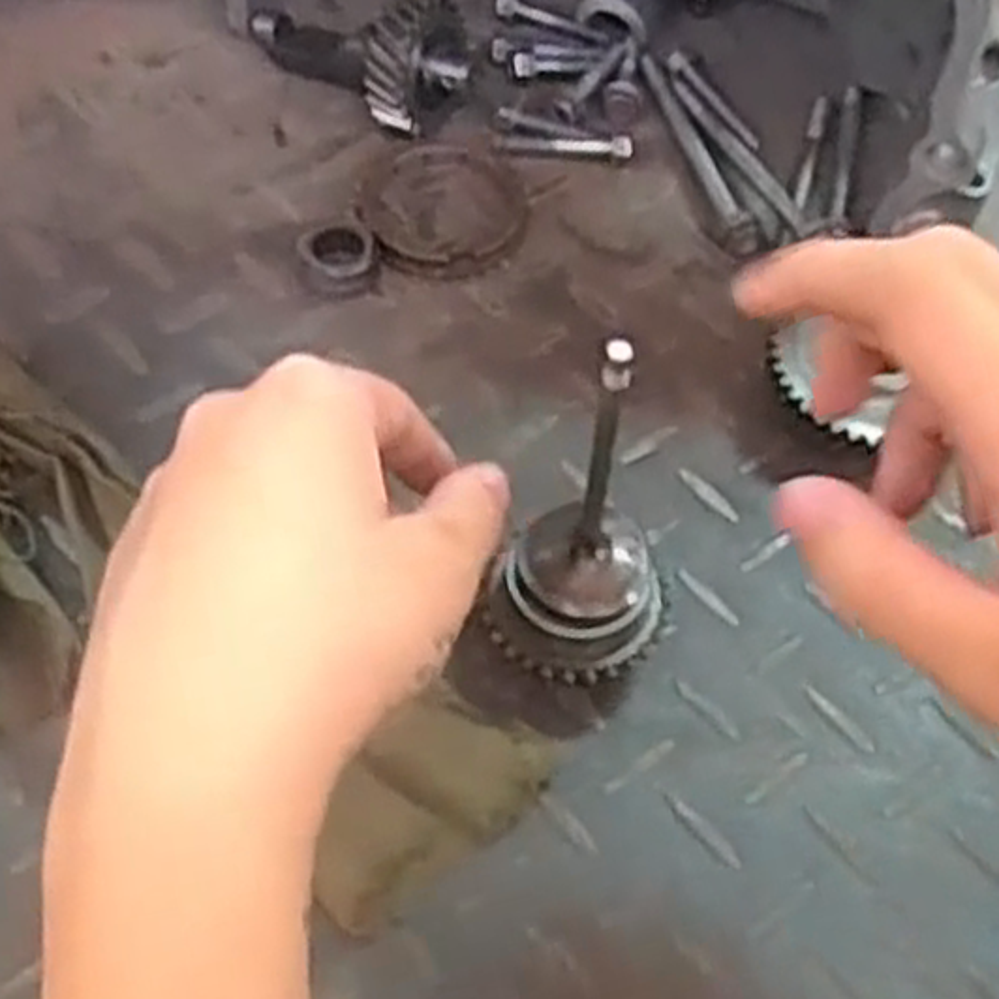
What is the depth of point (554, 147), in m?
0.539
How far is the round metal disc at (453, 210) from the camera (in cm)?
52.7
